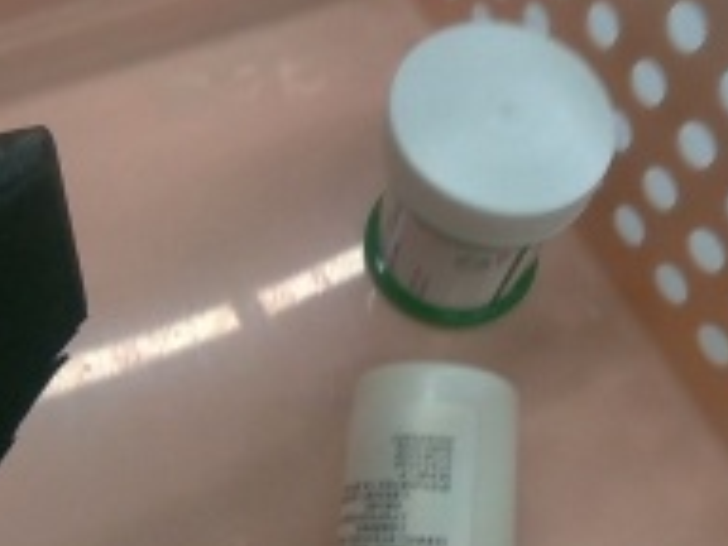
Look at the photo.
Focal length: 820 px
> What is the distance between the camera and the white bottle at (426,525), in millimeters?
Roughly 135 mm.
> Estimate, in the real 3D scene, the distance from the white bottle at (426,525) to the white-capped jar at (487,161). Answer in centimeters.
Roughly 6.0 cm.
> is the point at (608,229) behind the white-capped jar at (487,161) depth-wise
Yes.
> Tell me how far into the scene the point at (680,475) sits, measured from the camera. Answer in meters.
Roughly 0.171 m.
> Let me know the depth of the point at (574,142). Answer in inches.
Roughly 5.4 in.
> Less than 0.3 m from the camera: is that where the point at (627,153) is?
Yes.
